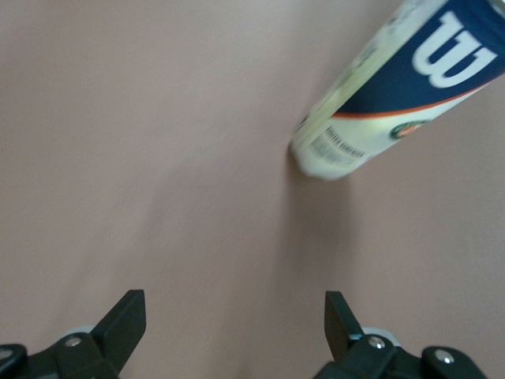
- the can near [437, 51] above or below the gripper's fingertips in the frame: above
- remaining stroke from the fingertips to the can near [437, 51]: 1 cm
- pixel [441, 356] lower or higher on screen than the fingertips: lower
